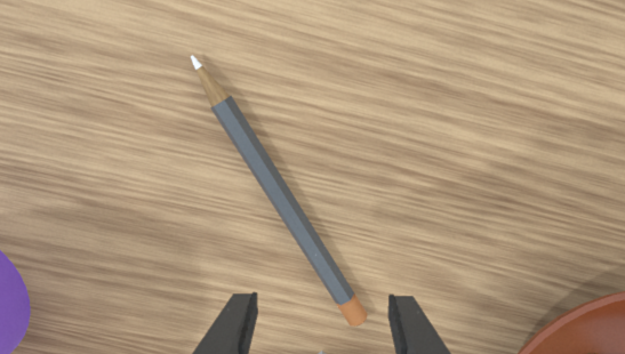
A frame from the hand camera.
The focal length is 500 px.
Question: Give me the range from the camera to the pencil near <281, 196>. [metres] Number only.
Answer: 0.187

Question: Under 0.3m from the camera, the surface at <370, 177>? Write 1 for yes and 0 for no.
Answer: 1

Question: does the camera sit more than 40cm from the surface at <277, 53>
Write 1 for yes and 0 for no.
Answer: 0

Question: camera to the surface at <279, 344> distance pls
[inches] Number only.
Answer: 8.5

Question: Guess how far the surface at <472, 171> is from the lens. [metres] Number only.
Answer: 0.194

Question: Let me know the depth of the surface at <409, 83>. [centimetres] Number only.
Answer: 18.4

